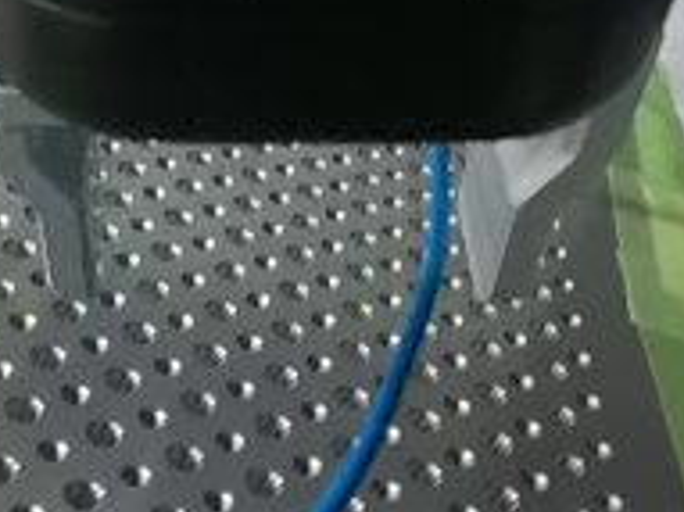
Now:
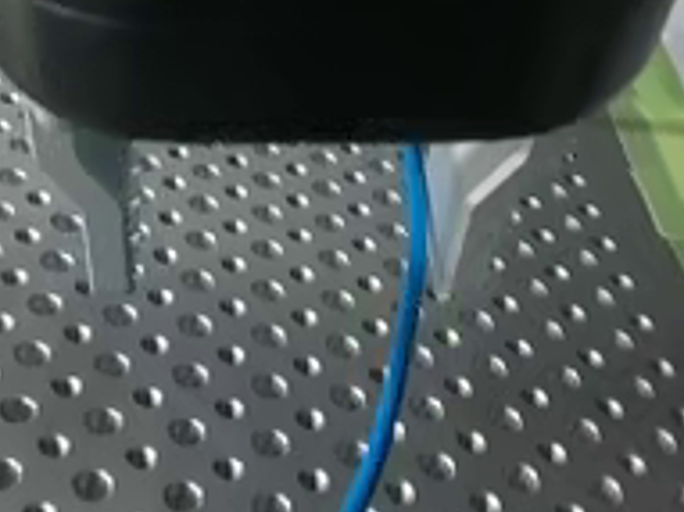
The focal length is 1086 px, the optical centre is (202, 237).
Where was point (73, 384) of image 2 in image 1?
[5, 370]
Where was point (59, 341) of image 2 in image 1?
[2, 327]
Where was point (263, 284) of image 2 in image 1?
[217, 304]
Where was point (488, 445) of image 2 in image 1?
[401, 497]
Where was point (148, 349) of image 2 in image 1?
[89, 347]
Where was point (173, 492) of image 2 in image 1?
[77, 488]
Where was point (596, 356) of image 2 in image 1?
[535, 427]
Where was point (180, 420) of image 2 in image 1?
[99, 422]
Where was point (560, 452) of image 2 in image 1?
out of view
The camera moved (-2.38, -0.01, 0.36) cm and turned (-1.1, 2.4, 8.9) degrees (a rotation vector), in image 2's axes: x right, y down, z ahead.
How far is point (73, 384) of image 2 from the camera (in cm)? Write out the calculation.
Match in image 1: (5, 370)
Lens distortion: small
Corrected for the turn = (5, 370) rotated by (1.1, -2.4, -8.9) degrees = (-20, 383)
Parallax in x = -20 − 73 = -93 px
Pixels from centre = -20 − 202 = -222 px
Depth = (focal length × move right − pixels from centre × move ahead) ÷ parallax = (1086 × (-2.38) − (-222) × 0.36) ÷ (-93) = (-2584.68 − (-79.92)) ÷ (-93) = -2504.76 ÷ (-93) = 26.9 cm
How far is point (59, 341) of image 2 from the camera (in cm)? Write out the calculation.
Match in image 1: (2, 327)
Lens distortion: small
Corrected for the turn = (2, 327) rotated by (1.1, -2.4, -8.9) degrees = (-30, 340)
Parallax in x = -30 − 59 = -89 px
Pixels from centre = -30 − 202 = -232 px
Depth = (focal length × move right − pixels from centre × move ahead) ÷ parallax = (1086 × (-2.38) − (-232) × 0.36) ÷ (-89) = (-2584.68 − (-83.52)) ÷ (-89) = -2501.16 ÷ (-89) = 28.1 cm
